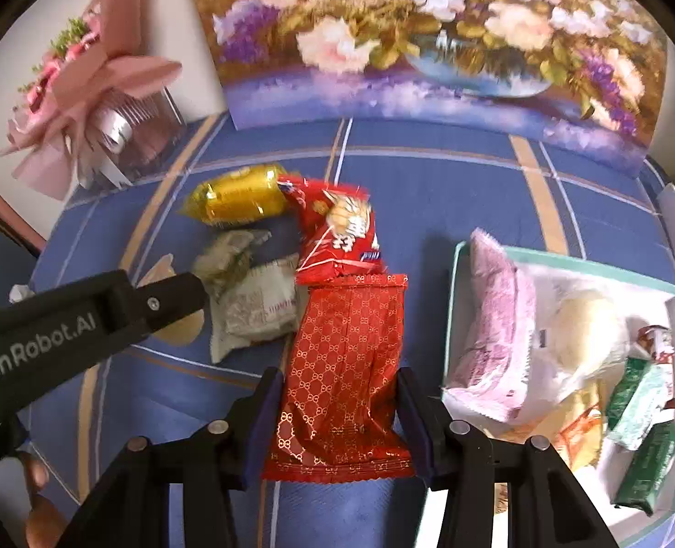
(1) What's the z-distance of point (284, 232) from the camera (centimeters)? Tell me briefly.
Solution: Seen from the camera, point (284, 232) lies at a depth of 23.3 centimeters.
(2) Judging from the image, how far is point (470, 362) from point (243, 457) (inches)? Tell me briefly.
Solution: The estimated distance from point (243, 457) to point (470, 362) is 4.5 inches.
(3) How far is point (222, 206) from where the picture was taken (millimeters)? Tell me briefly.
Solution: Seen from the camera, point (222, 206) lies at a depth of 213 millimeters.
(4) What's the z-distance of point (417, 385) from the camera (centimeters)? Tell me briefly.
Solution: The camera is separated from point (417, 385) by 9.6 centimeters.
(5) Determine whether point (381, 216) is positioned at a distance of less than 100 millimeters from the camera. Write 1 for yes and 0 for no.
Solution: 0
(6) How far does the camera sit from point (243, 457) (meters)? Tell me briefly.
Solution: In camera coordinates, point (243, 457) has a depth of 0.062 meters.
